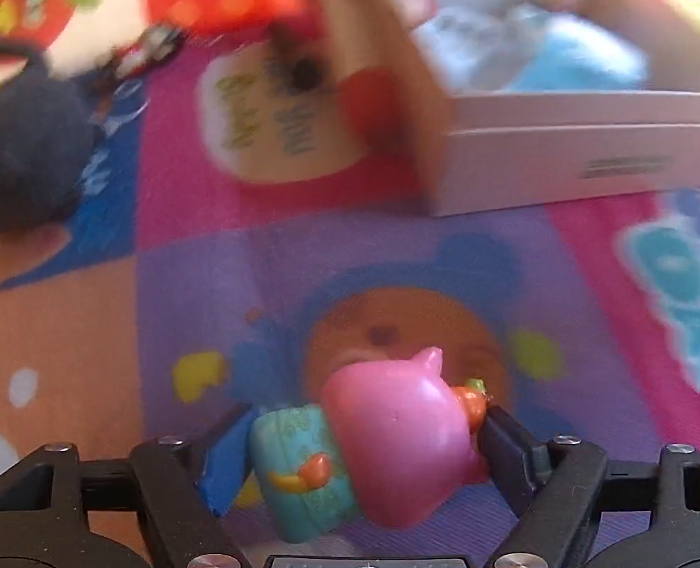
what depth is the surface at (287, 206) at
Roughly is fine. About 10 in.
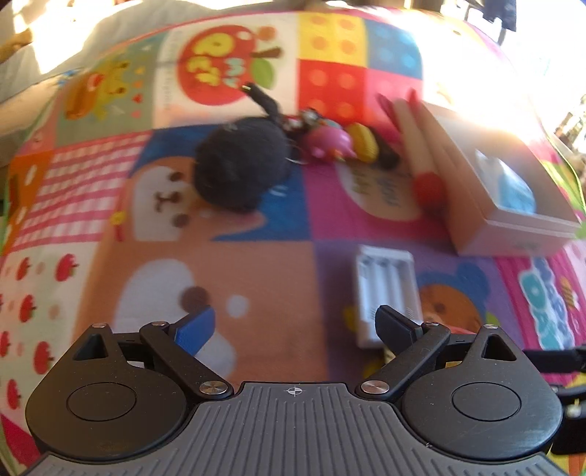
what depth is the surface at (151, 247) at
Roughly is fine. About 8 in.
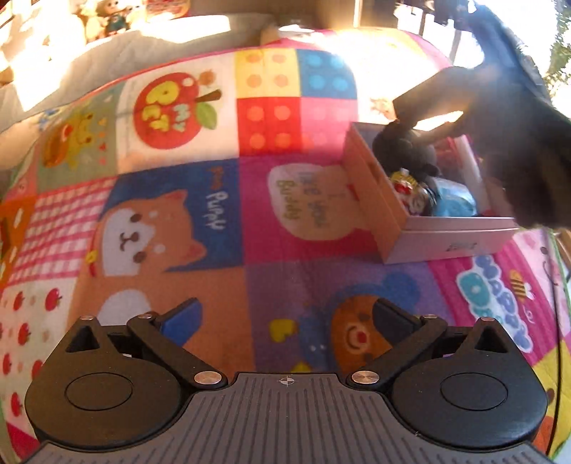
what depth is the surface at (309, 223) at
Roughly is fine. About 12 in.
